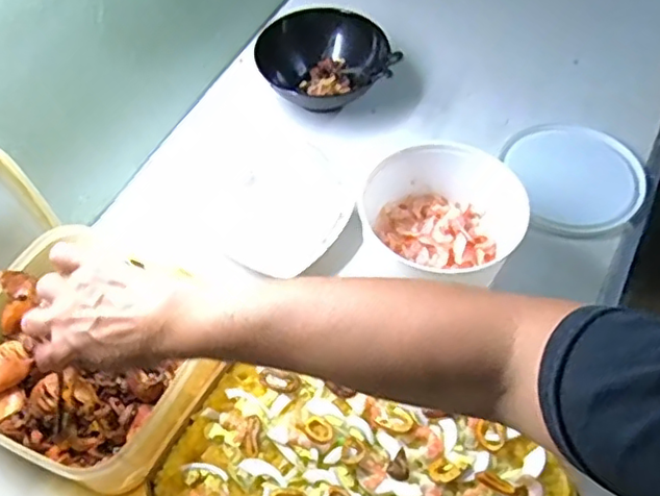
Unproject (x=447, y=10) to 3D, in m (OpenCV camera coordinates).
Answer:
(0.261, -0.531, 1.484)

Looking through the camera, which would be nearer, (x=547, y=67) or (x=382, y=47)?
(x=382, y=47)

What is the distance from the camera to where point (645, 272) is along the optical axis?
5.131ft

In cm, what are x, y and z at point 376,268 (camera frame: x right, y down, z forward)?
(4.5, 2.0, 62.6)

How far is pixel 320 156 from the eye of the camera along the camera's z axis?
0.786 meters

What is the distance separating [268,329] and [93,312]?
5.06 inches

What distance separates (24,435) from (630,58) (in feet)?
4.395

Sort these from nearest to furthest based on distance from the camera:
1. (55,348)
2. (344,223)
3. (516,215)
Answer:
(55,348)
(516,215)
(344,223)

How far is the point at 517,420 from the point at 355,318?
0.332 feet

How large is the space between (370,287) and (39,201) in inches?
15.86

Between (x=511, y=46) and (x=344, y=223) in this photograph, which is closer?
(x=344, y=223)

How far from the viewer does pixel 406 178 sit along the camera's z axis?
735 millimetres

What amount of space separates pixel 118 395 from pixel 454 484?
0.315 m

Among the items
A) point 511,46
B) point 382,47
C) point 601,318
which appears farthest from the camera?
point 511,46

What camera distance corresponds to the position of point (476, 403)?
351 mm

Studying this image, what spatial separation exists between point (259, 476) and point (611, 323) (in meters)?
0.344

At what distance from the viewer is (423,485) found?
0.534 m

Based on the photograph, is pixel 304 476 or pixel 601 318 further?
pixel 304 476

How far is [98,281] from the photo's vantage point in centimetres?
42.9

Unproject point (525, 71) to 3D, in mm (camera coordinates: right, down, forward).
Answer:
(447, -405, 1524)

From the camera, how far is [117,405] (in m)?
0.586

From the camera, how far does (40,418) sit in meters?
0.573

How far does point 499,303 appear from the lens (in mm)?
341
